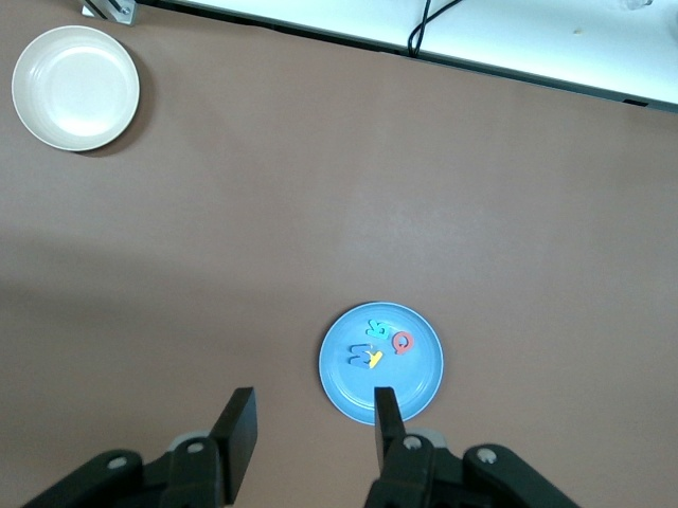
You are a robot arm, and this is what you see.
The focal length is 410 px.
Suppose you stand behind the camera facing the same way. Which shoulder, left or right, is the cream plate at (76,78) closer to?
left
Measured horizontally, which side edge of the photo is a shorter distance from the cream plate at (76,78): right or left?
left
